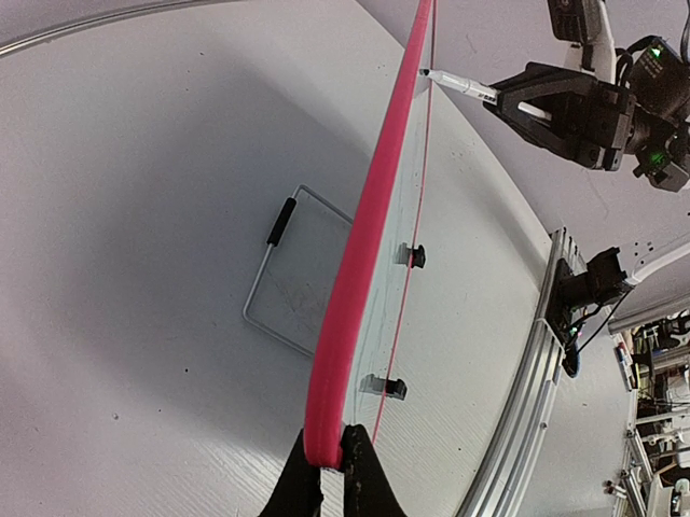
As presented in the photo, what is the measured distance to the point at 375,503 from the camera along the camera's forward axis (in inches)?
2.29

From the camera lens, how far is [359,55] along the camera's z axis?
0.577 m

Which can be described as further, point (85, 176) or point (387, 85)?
point (387, 85)

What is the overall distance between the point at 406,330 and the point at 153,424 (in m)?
0.270

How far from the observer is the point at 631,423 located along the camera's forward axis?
0.687 metres

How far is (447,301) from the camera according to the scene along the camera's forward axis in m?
0.446

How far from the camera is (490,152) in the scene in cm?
70.8

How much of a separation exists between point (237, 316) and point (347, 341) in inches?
9.92

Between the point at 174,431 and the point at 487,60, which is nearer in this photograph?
the point at 174,431

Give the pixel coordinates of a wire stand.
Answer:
(281, 223)

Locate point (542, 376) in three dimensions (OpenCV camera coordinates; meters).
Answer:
(0.326, 0.197, 0.493)

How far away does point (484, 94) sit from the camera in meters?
0.204

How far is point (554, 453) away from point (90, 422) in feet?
2.042

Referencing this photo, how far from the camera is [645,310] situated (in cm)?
69.6

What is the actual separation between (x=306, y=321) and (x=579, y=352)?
1.924 ft

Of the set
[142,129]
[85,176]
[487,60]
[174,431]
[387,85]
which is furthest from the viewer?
[487,60]

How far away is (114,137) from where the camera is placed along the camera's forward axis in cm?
28.9

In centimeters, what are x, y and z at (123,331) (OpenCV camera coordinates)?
(-15.9, 6.0, 24.0)
